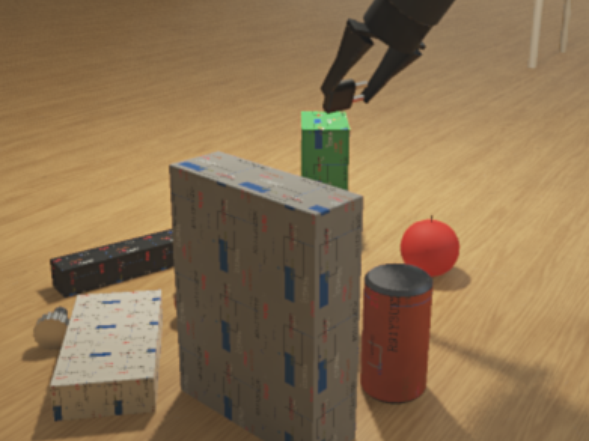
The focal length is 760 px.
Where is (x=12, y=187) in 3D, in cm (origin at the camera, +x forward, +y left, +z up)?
(130.7, 47.1, 5.7)

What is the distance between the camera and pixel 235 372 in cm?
68.9

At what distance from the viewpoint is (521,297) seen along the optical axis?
0.933 metres

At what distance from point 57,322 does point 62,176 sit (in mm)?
590

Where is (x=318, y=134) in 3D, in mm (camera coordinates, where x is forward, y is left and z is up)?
(1028, -33, 117)

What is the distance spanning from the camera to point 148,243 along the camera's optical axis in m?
0.999

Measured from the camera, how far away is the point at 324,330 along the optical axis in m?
0.610

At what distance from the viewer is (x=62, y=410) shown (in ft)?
2.351

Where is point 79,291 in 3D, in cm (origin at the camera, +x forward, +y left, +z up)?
(94.7, 26.0, -8.5)

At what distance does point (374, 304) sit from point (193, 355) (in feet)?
0.582

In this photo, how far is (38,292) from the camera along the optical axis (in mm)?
955

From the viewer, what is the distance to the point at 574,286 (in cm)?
95.9

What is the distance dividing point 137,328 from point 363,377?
0.237m

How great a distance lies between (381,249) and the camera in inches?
42.10

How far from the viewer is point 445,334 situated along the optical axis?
33.57 inches

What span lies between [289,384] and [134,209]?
64.1 cm
